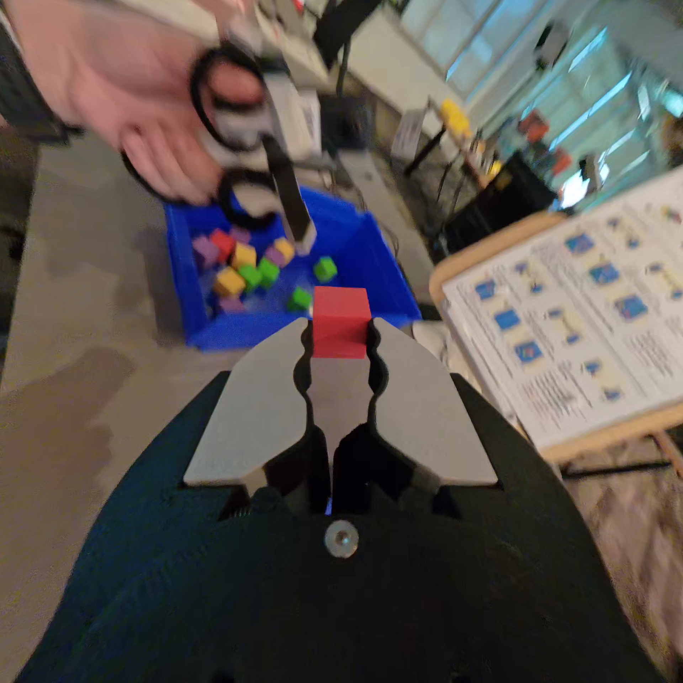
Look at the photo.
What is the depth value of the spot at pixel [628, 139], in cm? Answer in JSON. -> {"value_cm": 484.2}
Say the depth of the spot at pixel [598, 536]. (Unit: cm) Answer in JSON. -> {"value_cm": 204.7}
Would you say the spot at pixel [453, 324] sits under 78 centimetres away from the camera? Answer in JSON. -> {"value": true}
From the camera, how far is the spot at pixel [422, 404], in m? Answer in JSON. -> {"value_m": 0.083}
